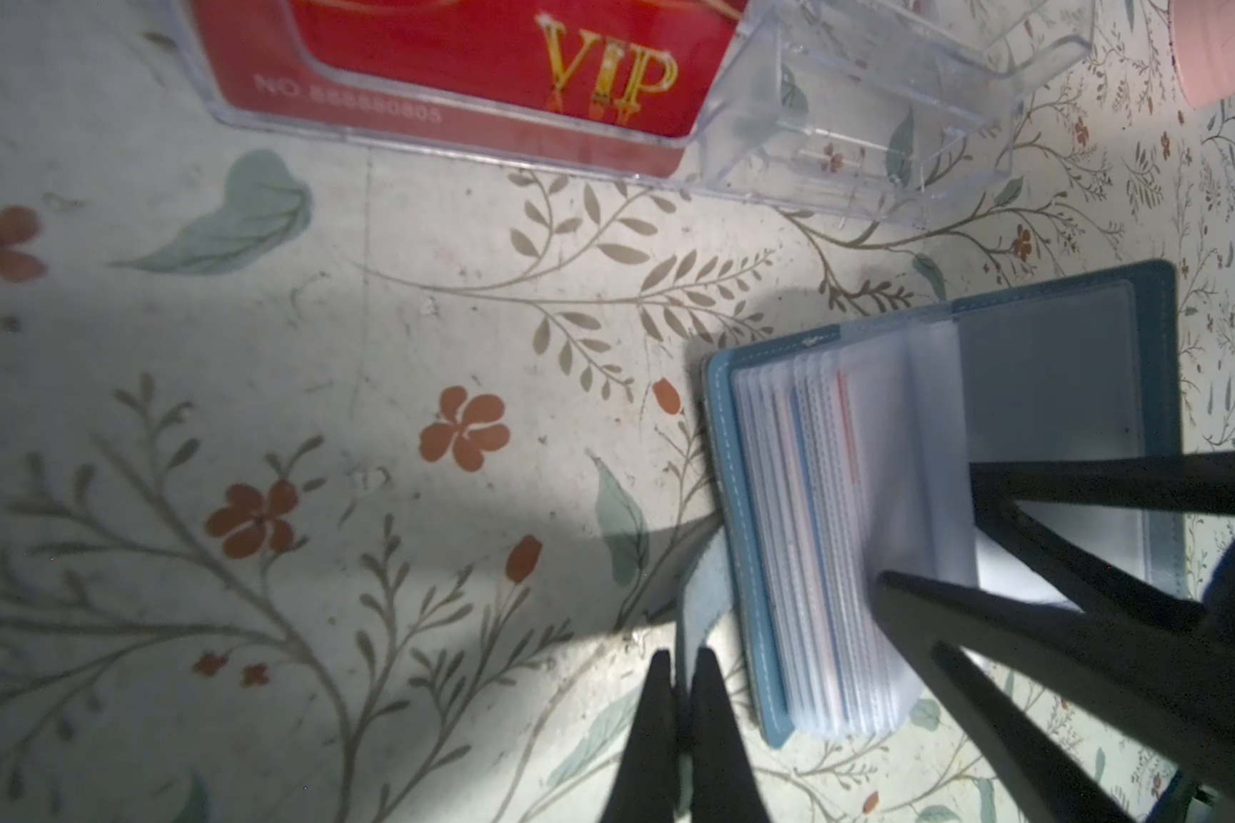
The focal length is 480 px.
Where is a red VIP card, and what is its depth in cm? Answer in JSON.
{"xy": [605, 49], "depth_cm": 9.2}
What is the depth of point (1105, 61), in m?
0.267
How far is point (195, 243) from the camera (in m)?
0.079
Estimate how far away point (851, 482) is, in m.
0.117
